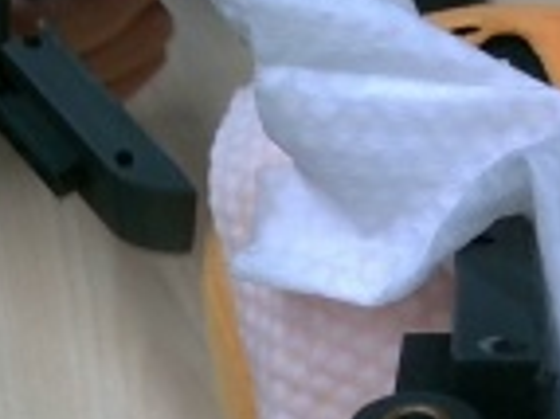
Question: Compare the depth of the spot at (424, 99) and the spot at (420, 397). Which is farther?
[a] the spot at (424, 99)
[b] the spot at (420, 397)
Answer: [a] the spot at (424, 99)

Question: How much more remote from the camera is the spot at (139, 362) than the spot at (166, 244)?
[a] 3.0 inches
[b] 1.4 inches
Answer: [a] 3.0 inches

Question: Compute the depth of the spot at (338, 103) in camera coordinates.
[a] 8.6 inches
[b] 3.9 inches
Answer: [b] 3.9 inches

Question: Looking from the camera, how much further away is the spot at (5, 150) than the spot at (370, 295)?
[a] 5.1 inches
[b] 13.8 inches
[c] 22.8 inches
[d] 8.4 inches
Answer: [d] 8.4 inches

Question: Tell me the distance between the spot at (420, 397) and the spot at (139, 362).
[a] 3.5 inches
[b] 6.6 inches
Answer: [b] 6.6 inches

